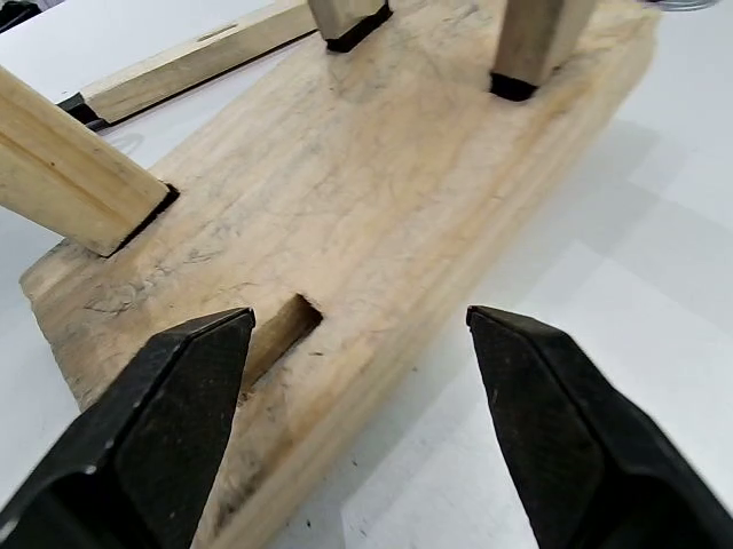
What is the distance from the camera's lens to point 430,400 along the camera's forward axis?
0.112 m

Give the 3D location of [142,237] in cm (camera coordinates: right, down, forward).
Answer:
(-9.8, -2.6, 15.4)

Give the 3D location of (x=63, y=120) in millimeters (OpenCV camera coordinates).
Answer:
(-111, -64, 127)

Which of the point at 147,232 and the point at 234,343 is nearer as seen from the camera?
the point at 234,343

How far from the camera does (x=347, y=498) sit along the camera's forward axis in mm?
104

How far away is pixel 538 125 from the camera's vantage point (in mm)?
120

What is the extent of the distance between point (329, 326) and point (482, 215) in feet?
0.197

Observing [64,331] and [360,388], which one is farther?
[64,331]

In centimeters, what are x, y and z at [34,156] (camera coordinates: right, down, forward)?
(-11.8, -5.0, 12.3)

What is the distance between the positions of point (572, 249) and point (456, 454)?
0.088 meters

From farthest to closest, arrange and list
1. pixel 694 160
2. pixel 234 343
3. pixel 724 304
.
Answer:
pixel 694 160 → pixel 724 304 → pixel 234 343

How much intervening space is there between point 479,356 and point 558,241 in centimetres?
7.2

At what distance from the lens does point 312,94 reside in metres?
0.170

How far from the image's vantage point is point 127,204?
150mm

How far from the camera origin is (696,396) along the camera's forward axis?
10.2cm

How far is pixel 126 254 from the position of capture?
5.95 inches

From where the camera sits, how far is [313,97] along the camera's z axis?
16.8 centimetres

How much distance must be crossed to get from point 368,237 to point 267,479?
0.078 meters

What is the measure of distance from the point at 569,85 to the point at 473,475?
13.5 cm

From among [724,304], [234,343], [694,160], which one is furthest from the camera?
[694,160]

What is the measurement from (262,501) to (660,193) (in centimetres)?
18.0

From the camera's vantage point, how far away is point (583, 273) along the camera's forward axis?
12.7 centimetres

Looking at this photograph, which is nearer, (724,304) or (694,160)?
(724,304)
